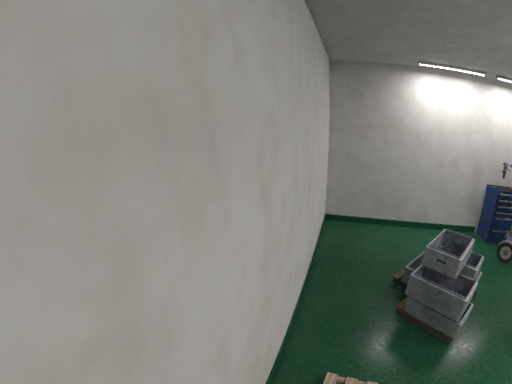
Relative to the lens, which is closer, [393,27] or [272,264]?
[272,264]

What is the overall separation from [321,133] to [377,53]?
161.2 centimetres

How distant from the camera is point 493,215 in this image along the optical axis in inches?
127.59

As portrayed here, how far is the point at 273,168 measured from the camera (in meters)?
1.205

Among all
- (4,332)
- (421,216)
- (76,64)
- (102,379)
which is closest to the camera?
(4,332)

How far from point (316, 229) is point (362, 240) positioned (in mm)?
1037

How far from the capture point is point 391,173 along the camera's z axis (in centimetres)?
419.0

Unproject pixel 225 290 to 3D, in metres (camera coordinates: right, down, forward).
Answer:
(-0.098, 0.317, 0.803)

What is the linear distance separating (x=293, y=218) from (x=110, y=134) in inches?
60.50

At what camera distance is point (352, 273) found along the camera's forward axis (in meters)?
3.094

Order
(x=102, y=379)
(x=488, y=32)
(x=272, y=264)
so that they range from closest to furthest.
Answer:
1. (x=102, y=379)
2. (x=272, y=264)
3. (x=488, y=32)

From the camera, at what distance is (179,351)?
556mm

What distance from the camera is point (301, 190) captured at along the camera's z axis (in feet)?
6.564

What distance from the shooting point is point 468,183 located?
145.09 inches

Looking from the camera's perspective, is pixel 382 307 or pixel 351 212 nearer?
pixel 382 307

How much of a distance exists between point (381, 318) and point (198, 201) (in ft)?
8.222

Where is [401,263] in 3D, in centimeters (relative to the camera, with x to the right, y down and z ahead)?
(203.1, 99.8, 319.6)

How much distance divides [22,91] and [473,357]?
305.3 centimetres

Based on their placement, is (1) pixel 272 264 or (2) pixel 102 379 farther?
(1) pixel 272 264

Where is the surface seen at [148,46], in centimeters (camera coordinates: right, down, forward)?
(-19.1, -25.8, 39.1)

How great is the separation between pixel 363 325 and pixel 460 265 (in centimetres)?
110.1

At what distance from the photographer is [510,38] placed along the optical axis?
4.475 ft

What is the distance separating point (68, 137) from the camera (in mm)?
279
